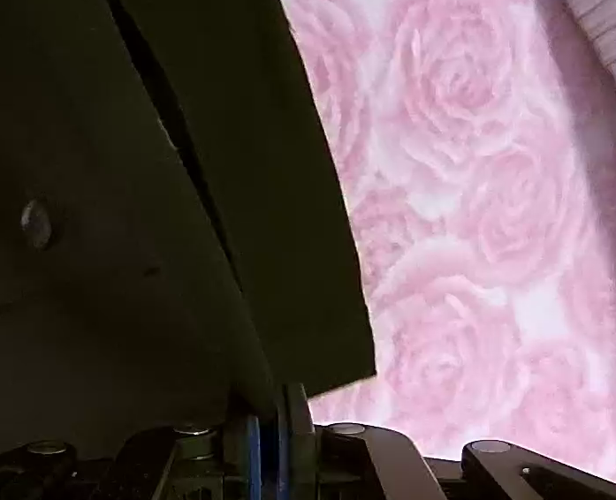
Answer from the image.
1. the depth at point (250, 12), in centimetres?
32.7 centimetres
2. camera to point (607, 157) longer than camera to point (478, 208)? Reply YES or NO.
YES
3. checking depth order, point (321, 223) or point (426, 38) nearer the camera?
point (321, 223)
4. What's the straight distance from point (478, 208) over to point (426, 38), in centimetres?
11.5 centimetres
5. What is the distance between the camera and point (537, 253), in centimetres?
45.1 centimetres
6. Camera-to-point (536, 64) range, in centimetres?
45.9 centimetres
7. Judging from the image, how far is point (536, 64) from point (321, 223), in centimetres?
23.3 centimetres
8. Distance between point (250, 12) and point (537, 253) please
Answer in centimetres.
26.2 centimetres
